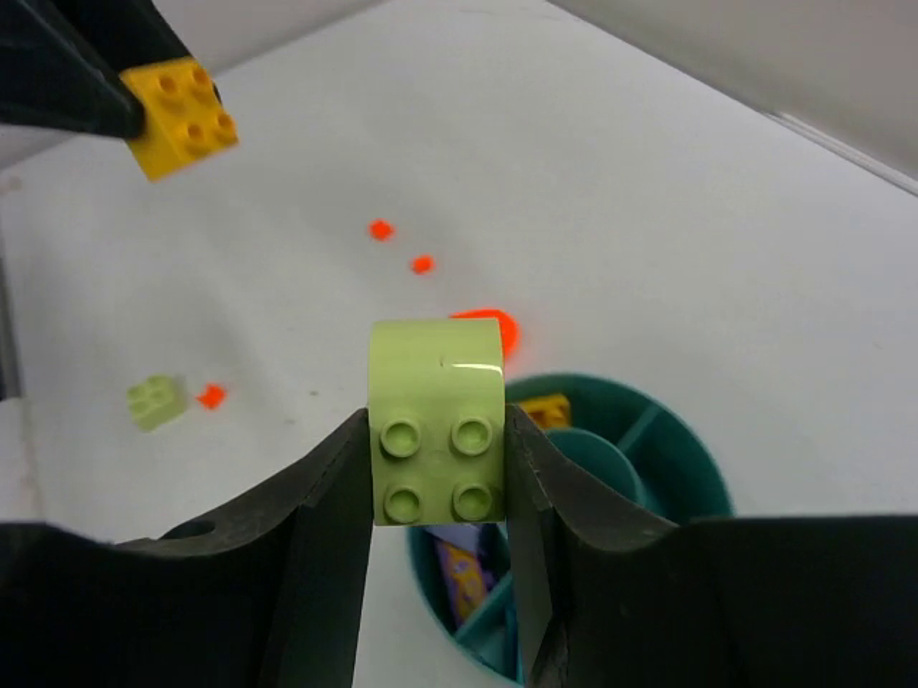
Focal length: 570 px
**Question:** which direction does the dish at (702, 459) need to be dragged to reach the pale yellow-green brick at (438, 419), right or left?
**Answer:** Left.

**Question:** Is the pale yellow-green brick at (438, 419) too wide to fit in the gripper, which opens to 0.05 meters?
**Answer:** No.

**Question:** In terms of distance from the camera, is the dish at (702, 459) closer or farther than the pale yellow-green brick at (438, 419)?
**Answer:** Farther.

